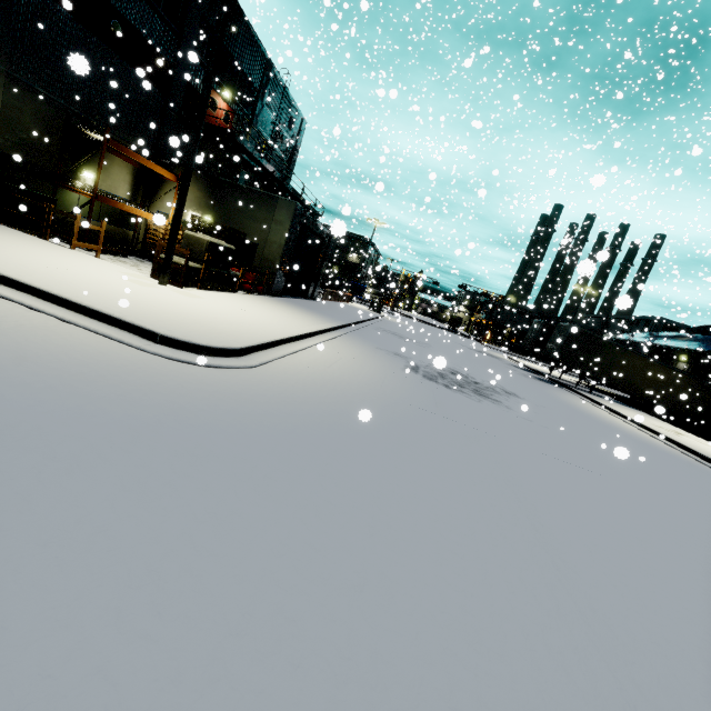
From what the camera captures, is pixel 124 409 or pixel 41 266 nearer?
pixel 124 409

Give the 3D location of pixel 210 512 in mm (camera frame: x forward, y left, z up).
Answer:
(2816, 1149, -1245)

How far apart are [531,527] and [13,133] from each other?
764 inches

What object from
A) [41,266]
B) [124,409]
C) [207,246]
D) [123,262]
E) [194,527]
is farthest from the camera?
[123,262]

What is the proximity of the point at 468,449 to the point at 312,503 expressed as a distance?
3.81 metres

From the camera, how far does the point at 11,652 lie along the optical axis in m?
1.61

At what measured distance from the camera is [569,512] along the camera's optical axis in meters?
5.07

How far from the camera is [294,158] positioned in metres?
33.6

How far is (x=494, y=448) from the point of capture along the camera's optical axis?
6.87 m

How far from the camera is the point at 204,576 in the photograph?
228 centimetres

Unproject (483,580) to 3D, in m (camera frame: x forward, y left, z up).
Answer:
(3.08, -1.11, -1.95)

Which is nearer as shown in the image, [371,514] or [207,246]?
[371,514]

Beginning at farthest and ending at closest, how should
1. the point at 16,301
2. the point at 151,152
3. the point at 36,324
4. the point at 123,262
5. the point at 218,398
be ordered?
the point at 151,152 → the point at 123,262 → the point at 16,301 → the point at 36,324 → the point at 218,398

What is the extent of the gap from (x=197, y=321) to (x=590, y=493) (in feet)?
27.3

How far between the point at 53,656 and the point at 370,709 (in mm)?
1550

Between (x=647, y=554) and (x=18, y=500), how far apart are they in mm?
6594

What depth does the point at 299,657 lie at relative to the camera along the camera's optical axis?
1.98 meters

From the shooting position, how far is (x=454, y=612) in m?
2.64

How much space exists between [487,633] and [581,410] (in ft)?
57.6

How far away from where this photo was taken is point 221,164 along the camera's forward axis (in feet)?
79.3

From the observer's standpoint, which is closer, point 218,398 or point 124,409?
point 124,409

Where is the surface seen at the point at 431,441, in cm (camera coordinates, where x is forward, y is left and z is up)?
(607, -130, -147)

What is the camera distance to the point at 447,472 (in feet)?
16.5
